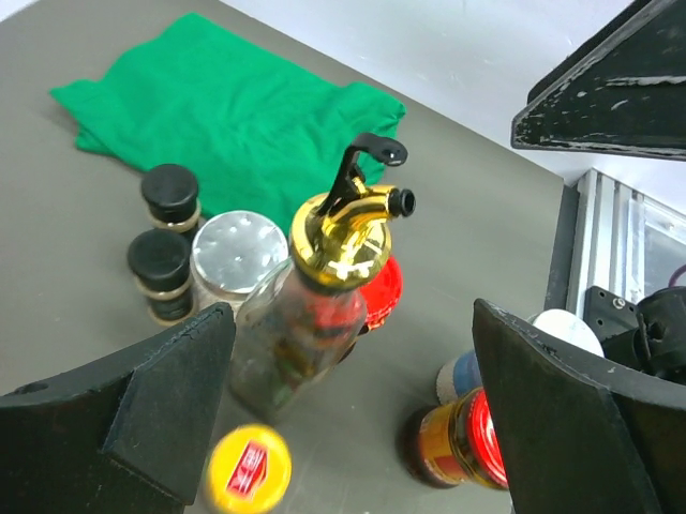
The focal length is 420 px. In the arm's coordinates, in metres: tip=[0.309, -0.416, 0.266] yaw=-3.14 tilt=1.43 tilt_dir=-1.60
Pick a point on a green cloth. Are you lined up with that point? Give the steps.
Green cloth: at (198, 99)
Going straight down, the gripper lands at: (329, 350)
Error right in the picture ≈ -0.131 m
Error up in the picture ≈ 0.336 m
Picture right, in the arm's axes = (cos(yaw), sin(yaw)) = (cos(-3.14), sin(-3.14)) = (-1.000, -0.002)
Picture up, in the arm's axes = (-sin(yaw), cos(yaw)) = (0.002, -1.000)
Move = error right × picture right + error up × picture up = -0.131 × (-1.000, -0.002) + 0.336 × (0.002, -1.000) = (0.132, -0.336) m
Target = tip + move = (0.309, -0.416) + (0.132, -0.336) = (0.441, -0.752) m
Length of the move = √(0.132² + (-0.336)²) = 0.361 m
Lined up (within 0.02 m)? 0.361 ≥ 0.02, so no
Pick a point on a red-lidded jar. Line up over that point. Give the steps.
Red-lidded jar: at (448, 447)
Going straight down, the gripper lands at: (329, 350)
Error right in the picture ≈ 0.104 m
Error up in the picture ≈ -0.021 m
Picture right, in the arm's axes = (cos(yaw), sin(yaw)) = (cos(-3.14), sin(-3.14)) = (-1.000, -0.002)
Picture up, in the arm's axes = (-sin(yaw), cos(yaw)) = (0.002, -1.000)
Move = error right × picture right + error up × picture up = 0.104 × (-1.000, -0.002) + (-0.021) × (0.002, -1.000) = (-0.104, 0.021) m
Target = tip + move = (0.309, -0.416) + (-0.104, 0.021) = (0.205, -0.395) m
Length of the move = √((-0.104)² + 0.021²) = 0.106 m
Lined up before the move (within 0.02 m)? 0.106 ≥ 0.02, so no
